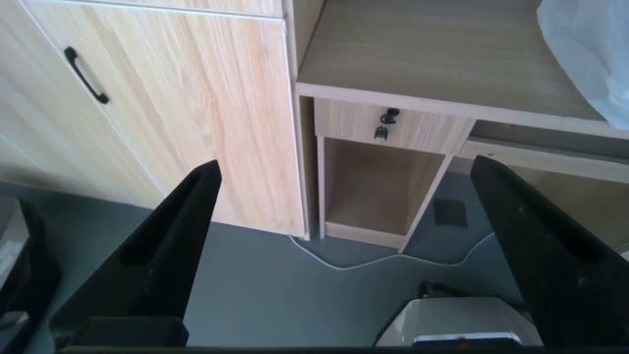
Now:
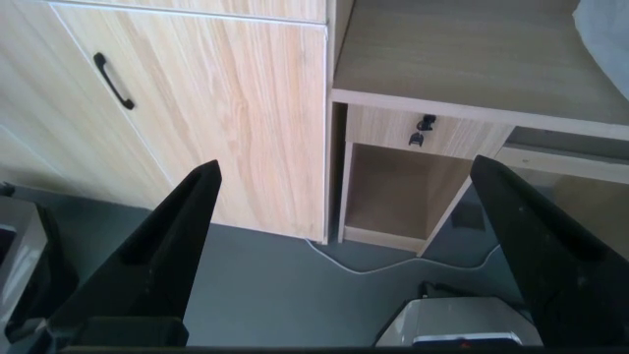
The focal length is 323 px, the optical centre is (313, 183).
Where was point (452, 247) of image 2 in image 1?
[433, 243]
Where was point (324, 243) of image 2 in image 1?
[307, 239]
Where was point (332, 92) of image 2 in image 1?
[297, 86]
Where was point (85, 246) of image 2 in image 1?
[70, 241]
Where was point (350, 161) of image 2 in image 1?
[323, 156]
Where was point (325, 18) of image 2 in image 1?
[282, 11]
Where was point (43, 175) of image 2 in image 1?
[27, 171]
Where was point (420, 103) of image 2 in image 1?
[382, 97]
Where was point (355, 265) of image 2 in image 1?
[336, 261]
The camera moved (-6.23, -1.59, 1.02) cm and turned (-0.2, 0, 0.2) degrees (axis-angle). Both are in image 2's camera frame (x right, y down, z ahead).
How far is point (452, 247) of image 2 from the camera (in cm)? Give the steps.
In image 1: (433, 243)
Lens distortion: small
With the camera's turn undone = (433, 243) rotated by (0.2, 0, -0.2) degrees = (433, 241)
Parallax in x = 433 - 452 = -19 px
Pixels from centre = 433 - 313 = 120 px
Depth = (focal length * move right - pixels from centre * move ahead) / parallax = (323 * (-6.23) - 120 * 1.02) / (-19) = (-2012.29 - 122.4) / (-19) = -2134.69 / (-19) = 112.4 cm
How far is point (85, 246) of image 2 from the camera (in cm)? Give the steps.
In image 1: (70, 241)
Lens distortion: small
With the camera's turn undone = (70, 241) rotated by (0.2, 0, -0.2) degrees = (70, 241)
Parallax in x = 70 - 85 = -15 px
Pixels from centre = 70 - 313 = -243 px
Depth = (focal length * move right - pixels from centre * move ahead) / parallax = (323 * (-6.23) - (-243) * 1.02) / (-15) = (-2012.29 - (-247.86)) / (-15) = -1764.43 / (-15) = 117.6 cm
